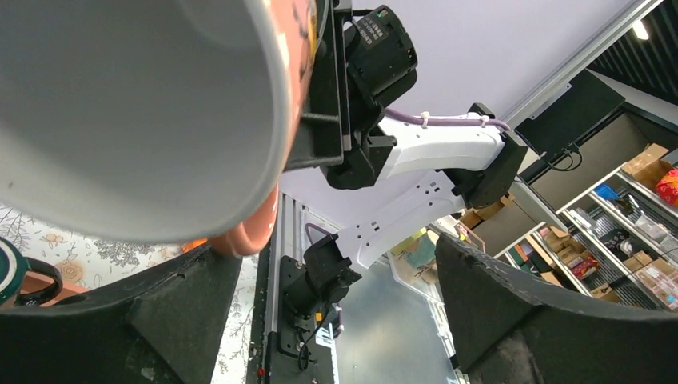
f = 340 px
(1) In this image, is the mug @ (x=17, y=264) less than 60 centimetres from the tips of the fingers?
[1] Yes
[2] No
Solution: [1]
